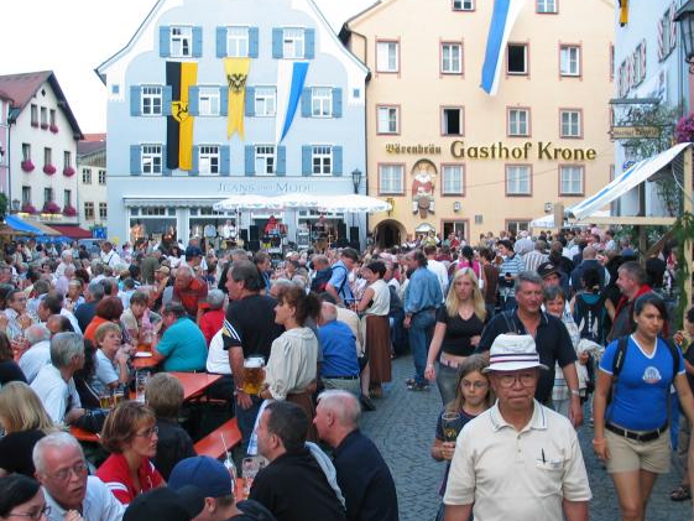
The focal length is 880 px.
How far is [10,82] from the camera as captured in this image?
183 feet

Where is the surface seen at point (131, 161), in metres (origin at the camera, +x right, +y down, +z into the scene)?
(-9.51, -4.37, 38.94)

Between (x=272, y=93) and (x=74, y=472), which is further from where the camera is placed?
(x=272, y=93)

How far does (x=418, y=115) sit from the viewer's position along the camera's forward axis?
40213 mm

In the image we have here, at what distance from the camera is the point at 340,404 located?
4.49 metres

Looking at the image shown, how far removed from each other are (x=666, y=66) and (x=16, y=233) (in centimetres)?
2688

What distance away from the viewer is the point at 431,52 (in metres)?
40.3

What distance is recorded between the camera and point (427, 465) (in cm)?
825

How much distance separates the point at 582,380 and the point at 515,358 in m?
4.19

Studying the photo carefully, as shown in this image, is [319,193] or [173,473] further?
[319,193]

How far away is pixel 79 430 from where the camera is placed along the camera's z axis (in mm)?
6624

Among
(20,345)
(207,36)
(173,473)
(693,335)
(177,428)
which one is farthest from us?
(207,36)

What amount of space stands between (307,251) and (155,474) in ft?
64.5

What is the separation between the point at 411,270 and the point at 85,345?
665 centimetres

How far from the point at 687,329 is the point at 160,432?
171 inches

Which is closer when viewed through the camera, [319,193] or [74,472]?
[74,472]

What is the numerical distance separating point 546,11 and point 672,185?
92.4 feet

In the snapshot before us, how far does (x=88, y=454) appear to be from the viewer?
6627 mm

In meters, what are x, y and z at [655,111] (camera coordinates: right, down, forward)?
(6.53, -3.14, 18.55)

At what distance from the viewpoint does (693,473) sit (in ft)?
15.1

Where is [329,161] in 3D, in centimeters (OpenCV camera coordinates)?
(-78, -446, 3963)

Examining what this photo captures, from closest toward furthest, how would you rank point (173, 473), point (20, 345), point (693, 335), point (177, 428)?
point (173, 473) → point (177, 428) → point (693, 335) → point (20, 345)

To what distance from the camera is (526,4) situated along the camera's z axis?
133ft
